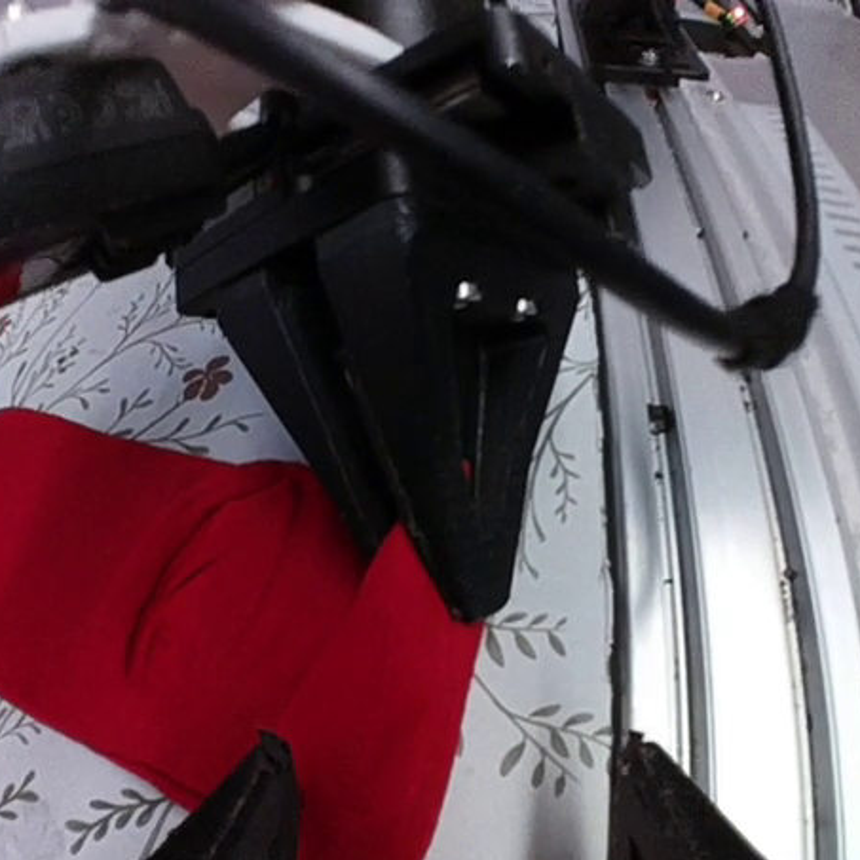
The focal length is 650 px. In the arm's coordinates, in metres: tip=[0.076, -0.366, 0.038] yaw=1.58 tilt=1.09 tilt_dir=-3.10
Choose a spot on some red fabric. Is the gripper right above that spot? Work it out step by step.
Red fabric: pixel (162, 602)
Where the gripper would land: (465, 796)
Gap right in the picture ≈ -0.072 m
Gap up in the picture ≈ 0.041 m
Picture right, in the arm's axes = (cos(yaw), sin(yaw)) = (cos(1.58), sin(1.58)) = (-0.009, 1.000)
Picture up, in the arm's axes = (-sin(yaw), cos(yaw)) = (-1.000, -0.009)
Move = gap right * picture right + gap up * picture up = -0.072 * (-0.009, 1.000) + 0.041 * (-1.000, -0.009) = (-0.040, -0.072) m
Target = tip + move = (0.076, -0.366) + (-0.040, -0.072) = (0.036, -0.438) m
Distance to move = sqrt((-0.040)^2 + (-0.072)^2) = 0.082 m
Lined up (within 0.02 m)? 0.082 >= 0.02, so no
